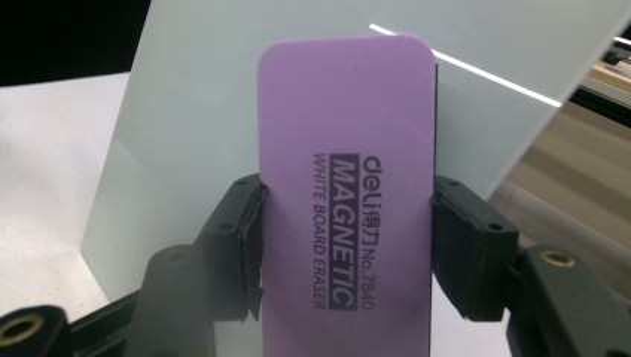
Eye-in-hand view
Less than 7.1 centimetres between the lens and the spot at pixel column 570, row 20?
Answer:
Nope.
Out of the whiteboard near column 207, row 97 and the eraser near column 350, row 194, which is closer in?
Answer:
eraser
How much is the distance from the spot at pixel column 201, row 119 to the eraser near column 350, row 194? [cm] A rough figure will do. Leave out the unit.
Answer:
12
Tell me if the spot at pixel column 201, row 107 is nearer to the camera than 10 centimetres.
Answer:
Nope.
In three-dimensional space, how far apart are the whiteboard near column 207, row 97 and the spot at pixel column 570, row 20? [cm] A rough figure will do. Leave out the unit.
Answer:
16
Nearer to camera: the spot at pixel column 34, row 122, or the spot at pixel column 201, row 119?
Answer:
spot at pixel column 201, row 119
